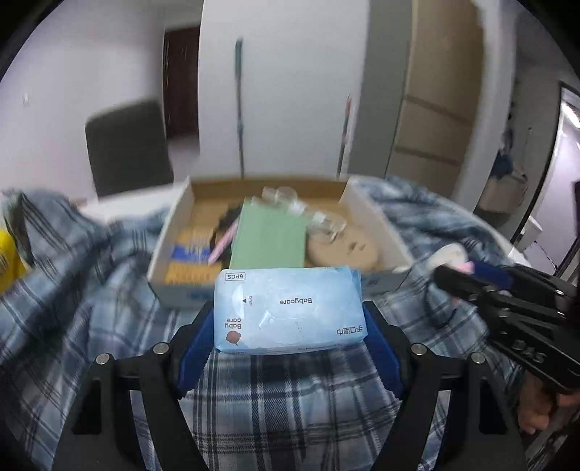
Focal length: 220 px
depth order the surface at [238, 402] vs the surface at [246, 325] - farther = surface at [238, 402]
the surface at [191, 337] vs the surface at [132, 374] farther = surface at [191, 337]
the surface at [330, 298]/the surface at [210, 113] farther from lens = surface at [210, 113]
the surface at [246, 325] distance from the surface at [191, 337] (inches) = 1.0
the surface at [425, 89] distance from lens (inches) = 26.0
straight-line distance the surface at [210, 113] to the surface at [330, 298] (inches) = 52.1
